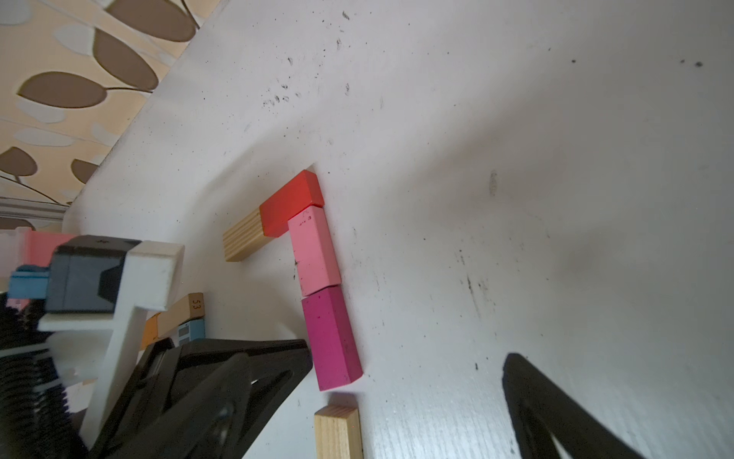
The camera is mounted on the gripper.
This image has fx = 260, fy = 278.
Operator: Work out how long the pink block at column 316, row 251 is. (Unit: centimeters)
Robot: 5.9 cm end to end.
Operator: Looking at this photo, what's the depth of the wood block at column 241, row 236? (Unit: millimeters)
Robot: 248 mm.
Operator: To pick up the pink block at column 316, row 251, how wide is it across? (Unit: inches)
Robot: 1.3 in, roughly.
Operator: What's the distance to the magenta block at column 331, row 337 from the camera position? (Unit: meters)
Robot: Roughly 0.182 m.
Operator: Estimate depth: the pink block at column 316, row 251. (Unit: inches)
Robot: Estimated at 7.8 in.
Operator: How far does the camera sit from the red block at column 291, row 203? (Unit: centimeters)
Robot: 21.6 cm.
